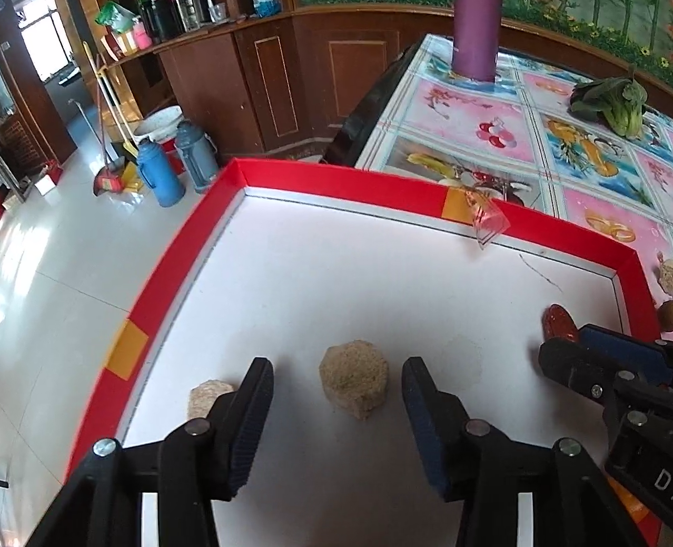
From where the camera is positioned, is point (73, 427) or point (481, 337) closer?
point (481, 337)

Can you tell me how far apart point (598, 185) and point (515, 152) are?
87 millimetres

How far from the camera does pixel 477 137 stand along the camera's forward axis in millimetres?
258

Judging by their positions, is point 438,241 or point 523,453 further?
point 438,241

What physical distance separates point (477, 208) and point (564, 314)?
0.070 metres

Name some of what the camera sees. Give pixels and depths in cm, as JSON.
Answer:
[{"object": "red-rimmed tray", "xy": [149, 309], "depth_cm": 13.5}]

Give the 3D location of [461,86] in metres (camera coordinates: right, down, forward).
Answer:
(0.153, -0.231, 0.330)

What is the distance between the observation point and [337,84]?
1.215 meters

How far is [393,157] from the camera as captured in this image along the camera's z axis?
0.742 feet

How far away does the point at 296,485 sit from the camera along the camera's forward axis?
0.353ft

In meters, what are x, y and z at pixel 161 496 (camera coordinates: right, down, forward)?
(-0.036, 0.045, 0.048)

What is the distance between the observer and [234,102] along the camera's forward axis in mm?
1223

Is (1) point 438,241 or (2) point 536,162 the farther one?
(2) point 536,162

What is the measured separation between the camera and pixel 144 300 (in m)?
0.131

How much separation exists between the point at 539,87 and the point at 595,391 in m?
0.447

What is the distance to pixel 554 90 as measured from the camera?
0.336 meters

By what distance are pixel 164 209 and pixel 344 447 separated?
1.622 meters

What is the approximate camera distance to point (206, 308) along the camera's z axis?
0.156 metres
